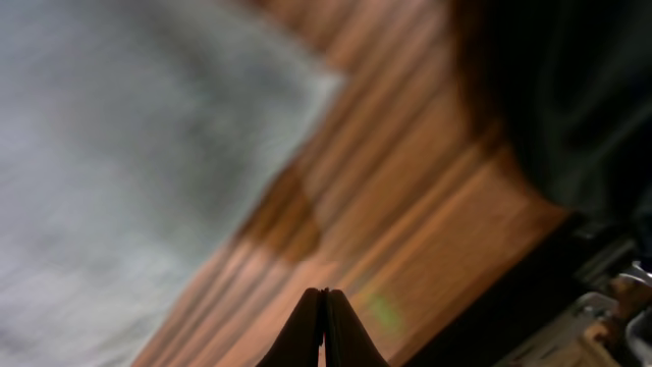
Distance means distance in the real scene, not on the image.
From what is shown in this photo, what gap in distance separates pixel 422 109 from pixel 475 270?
0.099m

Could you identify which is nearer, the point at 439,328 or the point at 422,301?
the point at 422,301

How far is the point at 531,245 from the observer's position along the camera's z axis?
155 millimetres

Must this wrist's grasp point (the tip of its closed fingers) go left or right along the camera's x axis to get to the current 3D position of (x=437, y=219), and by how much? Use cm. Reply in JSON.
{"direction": "right", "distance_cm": 3.9}

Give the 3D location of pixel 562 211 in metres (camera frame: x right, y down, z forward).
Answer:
(0.107, 0.013, 0.146)

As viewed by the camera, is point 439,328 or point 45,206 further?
point 439,328

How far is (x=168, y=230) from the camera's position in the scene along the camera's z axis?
75mm

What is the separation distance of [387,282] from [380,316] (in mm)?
24

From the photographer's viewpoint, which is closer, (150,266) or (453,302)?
(150,266)

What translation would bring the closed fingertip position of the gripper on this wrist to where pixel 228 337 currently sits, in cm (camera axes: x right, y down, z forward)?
(-3.1, 1.6, 1.3)

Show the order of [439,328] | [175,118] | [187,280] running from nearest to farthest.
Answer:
[175,118] → [187,280] → [439,328]

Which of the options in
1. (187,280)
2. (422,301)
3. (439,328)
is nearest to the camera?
(187,280)

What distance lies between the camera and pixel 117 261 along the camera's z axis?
7.5cm

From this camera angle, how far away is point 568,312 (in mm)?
148

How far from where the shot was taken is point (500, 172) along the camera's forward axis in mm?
110

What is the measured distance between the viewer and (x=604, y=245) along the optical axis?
0.150 metres

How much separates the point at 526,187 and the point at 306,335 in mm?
102

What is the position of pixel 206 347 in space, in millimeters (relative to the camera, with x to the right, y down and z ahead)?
(-38, 54, 107)

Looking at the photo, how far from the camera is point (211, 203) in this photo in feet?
0.245

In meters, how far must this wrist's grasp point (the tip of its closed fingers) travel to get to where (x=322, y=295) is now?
0.007

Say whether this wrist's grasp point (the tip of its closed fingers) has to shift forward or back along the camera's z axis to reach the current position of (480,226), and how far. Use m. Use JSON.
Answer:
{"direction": "forward", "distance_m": 0.032}

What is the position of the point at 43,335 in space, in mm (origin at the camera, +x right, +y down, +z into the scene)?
(-68, 37, 79)

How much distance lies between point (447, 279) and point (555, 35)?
103 mm

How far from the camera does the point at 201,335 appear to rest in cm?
10.2

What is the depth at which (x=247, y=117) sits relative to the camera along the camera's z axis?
0.066m

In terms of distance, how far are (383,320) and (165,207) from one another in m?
0.109

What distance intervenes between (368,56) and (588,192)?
0.106 metres
